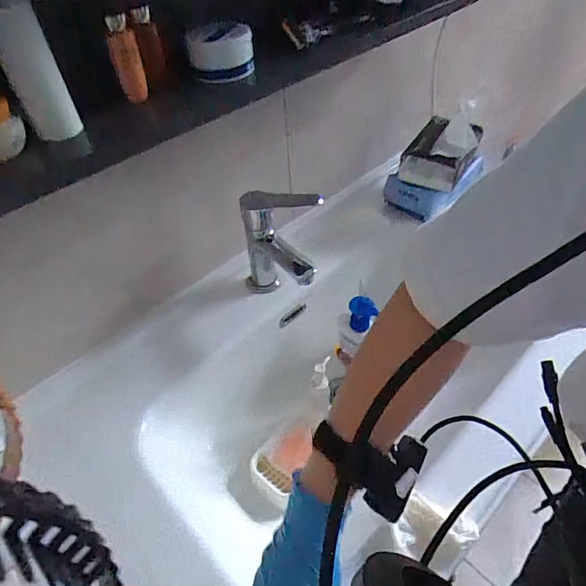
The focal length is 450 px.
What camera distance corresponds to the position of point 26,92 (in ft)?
1.234

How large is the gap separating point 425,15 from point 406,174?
23.8 centimetres

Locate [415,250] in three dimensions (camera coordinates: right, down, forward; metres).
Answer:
(0.215, -0.075, 0.794)

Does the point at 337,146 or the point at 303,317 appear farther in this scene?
the point at 337,146

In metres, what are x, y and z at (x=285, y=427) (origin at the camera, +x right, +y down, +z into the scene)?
(-0.011, 0.203, 0.682)

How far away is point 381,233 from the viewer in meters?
0.783

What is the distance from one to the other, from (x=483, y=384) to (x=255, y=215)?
36.1 centimetres

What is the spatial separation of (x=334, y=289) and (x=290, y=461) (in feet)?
0.962

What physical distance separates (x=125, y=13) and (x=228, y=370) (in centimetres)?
47.1

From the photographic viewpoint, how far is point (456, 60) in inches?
34.17

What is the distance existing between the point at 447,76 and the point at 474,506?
2.586 ft

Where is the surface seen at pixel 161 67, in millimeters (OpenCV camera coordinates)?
(-134, -231, 461)

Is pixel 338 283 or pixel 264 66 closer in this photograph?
pixel 264 66

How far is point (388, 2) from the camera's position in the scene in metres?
0.549

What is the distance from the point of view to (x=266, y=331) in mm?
715

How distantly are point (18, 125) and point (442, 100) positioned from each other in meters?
0.837

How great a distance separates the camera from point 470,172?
0.809 metres

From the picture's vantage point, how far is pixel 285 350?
0.740 m

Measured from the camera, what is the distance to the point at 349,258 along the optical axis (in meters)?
0.769

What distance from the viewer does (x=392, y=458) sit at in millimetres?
391

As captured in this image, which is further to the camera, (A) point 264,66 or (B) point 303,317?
(B) point 303,317

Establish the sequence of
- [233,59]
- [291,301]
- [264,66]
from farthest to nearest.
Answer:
[291,301] → [264,66] → [233,59]

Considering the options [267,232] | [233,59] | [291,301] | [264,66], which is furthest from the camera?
[291,301]
